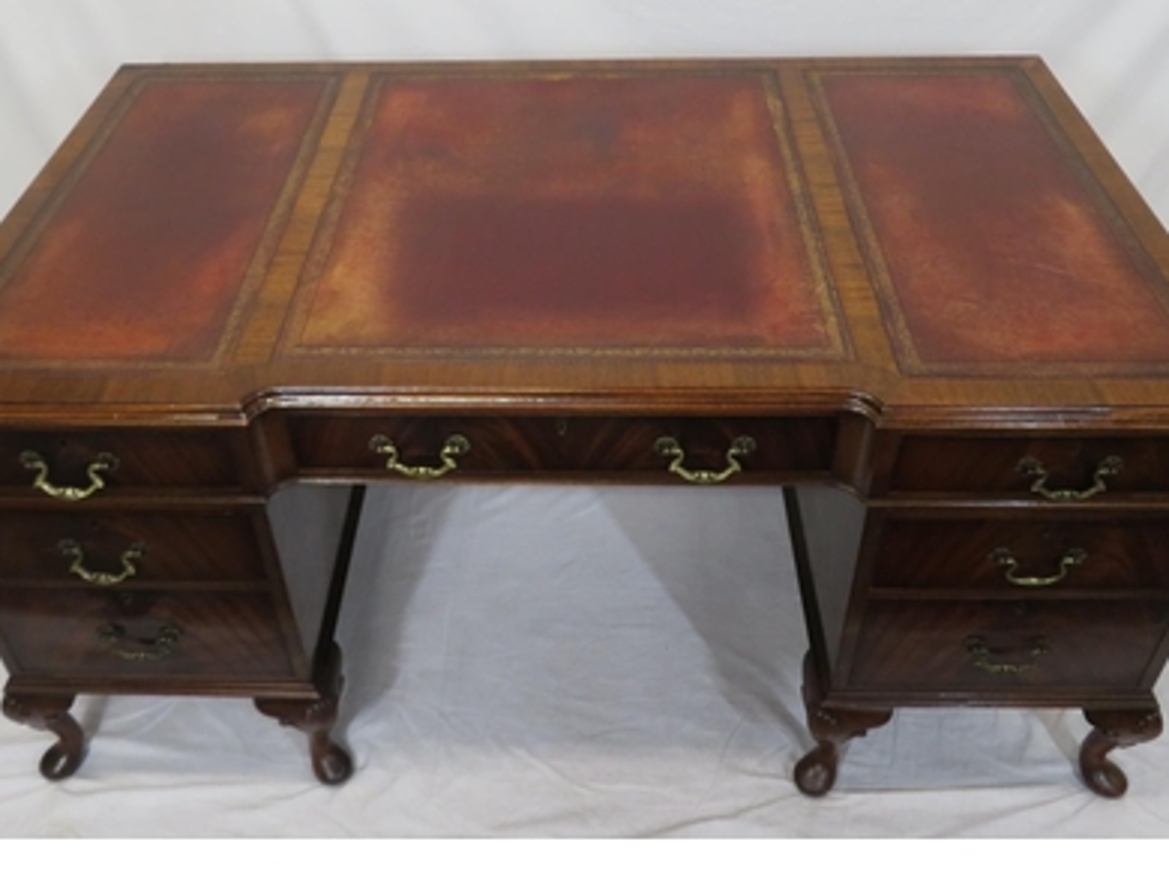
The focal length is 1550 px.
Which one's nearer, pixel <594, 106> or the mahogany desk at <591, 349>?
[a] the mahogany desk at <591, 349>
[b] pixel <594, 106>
[a] the mahogany desk at <591, 349>
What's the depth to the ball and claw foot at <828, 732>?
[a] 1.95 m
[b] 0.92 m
[a] 1.95 m
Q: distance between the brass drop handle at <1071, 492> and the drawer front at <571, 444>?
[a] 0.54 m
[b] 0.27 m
[a] 0.54 m
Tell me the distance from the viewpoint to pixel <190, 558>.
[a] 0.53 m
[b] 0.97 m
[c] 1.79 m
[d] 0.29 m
[c] 1.79 m
